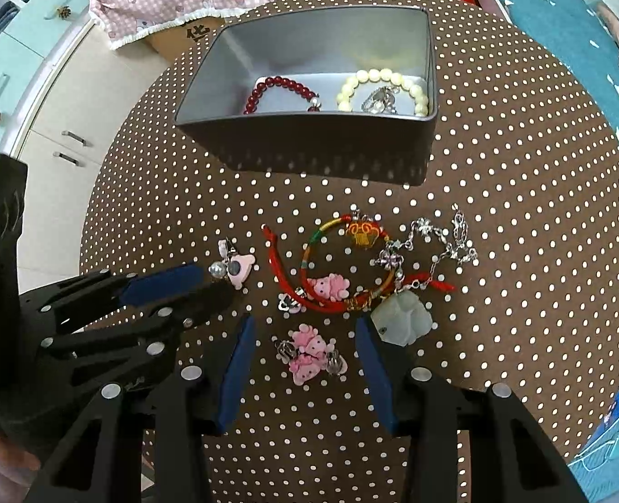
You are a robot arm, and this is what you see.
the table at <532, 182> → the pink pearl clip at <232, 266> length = 7.7 in
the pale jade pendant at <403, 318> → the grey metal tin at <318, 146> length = 3.7 in
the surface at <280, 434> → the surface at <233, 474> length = 2.3 in
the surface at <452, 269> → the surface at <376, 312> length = 1.9 in
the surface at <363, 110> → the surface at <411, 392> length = 6.4 in
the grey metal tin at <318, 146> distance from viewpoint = 5.2 in
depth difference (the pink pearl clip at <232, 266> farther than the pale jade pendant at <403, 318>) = 1.4 in
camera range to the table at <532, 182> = 5.0 in
